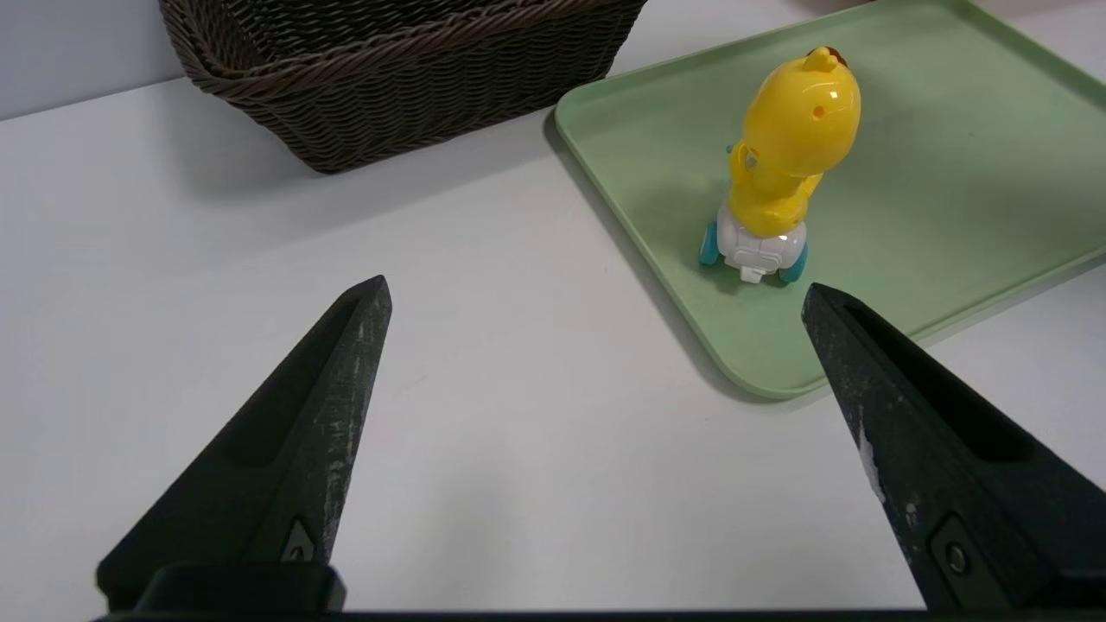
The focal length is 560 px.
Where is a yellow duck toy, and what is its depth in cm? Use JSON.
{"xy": [804, 109], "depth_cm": 24.1}
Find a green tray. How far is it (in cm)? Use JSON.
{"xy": [957, 208], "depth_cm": 35.1}
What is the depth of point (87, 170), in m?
0.387
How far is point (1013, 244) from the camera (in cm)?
33.6
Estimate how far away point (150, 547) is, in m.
0.061
